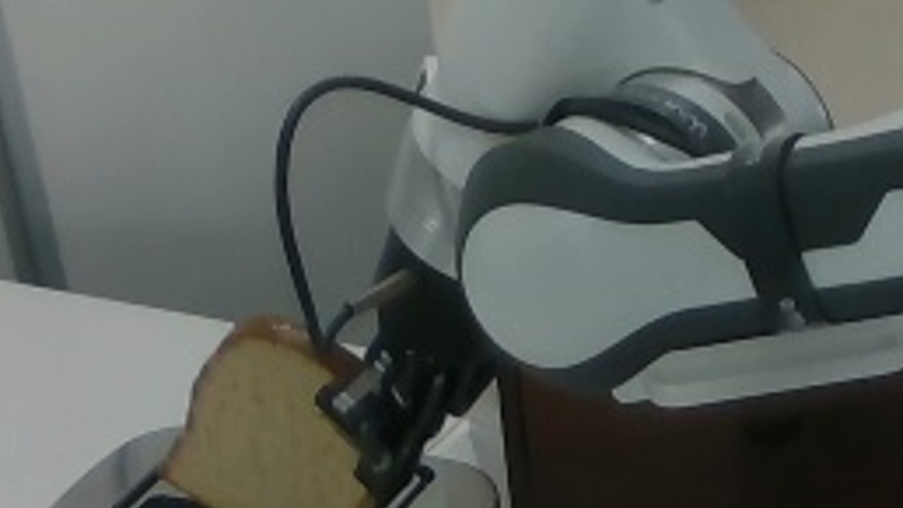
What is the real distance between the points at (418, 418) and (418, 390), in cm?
1.6
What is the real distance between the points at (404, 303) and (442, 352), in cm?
2.9
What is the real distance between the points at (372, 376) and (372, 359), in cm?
0.8
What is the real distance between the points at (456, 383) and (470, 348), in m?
0.06
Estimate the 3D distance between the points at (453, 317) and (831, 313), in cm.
26.4
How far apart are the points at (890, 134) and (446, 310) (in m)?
0.30
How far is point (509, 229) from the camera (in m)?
0.78
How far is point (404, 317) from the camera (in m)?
0.98
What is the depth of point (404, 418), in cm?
104.2
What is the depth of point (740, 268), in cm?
74.7
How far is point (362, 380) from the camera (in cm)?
100.1
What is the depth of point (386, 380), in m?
1.00
